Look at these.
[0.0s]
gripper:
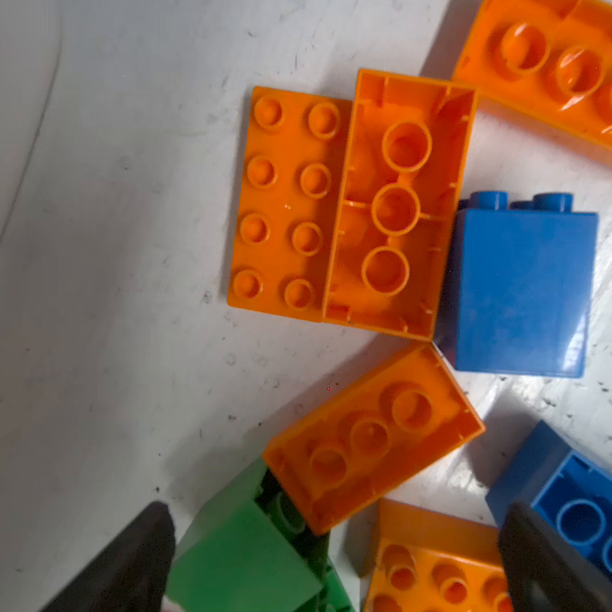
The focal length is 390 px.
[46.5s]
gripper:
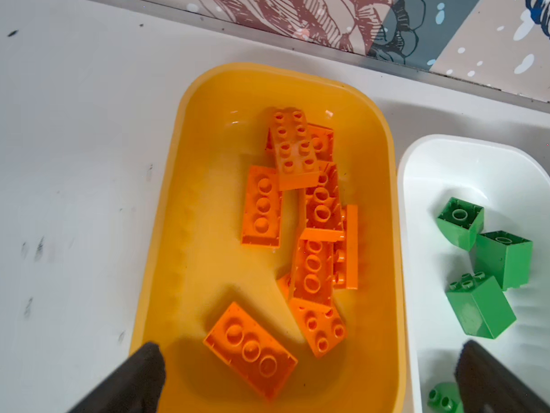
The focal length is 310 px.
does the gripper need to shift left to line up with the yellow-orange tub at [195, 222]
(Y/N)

Y

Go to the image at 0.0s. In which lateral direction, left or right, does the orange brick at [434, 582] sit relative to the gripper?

right

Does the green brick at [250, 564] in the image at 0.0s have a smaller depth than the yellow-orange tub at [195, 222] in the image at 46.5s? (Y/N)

Y

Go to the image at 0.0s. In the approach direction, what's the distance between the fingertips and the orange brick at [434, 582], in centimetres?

0.8 centimetres

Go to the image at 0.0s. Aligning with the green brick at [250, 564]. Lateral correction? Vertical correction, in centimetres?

left by 2.3 centimetres and down by 2.5 centimetres

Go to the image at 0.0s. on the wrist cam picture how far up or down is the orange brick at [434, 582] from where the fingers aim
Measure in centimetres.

down by 3.9 centimetres

